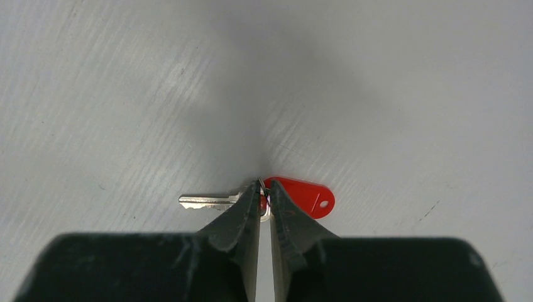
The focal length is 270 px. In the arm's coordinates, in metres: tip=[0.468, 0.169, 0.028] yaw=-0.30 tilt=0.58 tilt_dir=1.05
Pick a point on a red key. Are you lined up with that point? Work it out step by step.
Red key: pixel (312, 195)
Going straight down, the gripper lands at: (262, 179)
Offset right in the image ~ 0.030 m
Offset up in the image ~ -0.012 m
Image right, in the arm's axes = (cos(yaw), sin(yaw)) = (cos(-0.30), sin(-0.30)) = (0.955, -0.296)
Image up, in the arm's axes = (-sin(yaw), cos(yaw)) = (0.296, 0.955)
Move = offset right * image right + offset up * image up = 0.030 * (0.955, -0.296) + (-0.012) * (0.296, 0.955) = (0.025, -0.020) m
Target = tip + move = (0.468, 0.169) + (0.025, -0.020) = (0.493, 0.149) m
Distance to move = sqrt(0.025**2 + (-0.020)**2) = 0.032 m
Lined up (within 0.02 m)? 0.032 >= 0.02, so no
